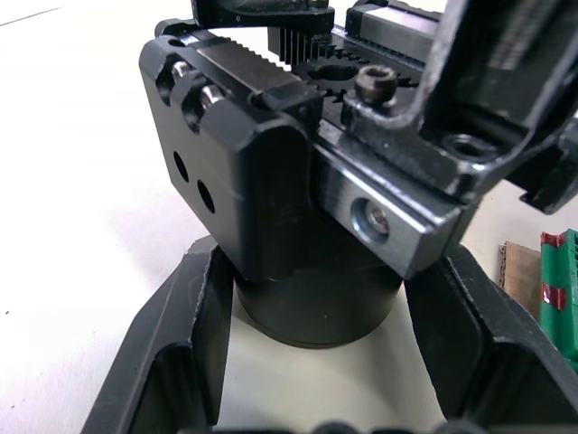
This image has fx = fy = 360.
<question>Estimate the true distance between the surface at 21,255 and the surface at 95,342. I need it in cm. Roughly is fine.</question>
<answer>It comes to 4 cm.</answer>
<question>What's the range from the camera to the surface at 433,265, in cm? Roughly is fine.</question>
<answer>Somewhere near 7 cm.</answer>
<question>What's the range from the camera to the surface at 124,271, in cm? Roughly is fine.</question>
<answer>I'd estimate 10 cm.</answer>
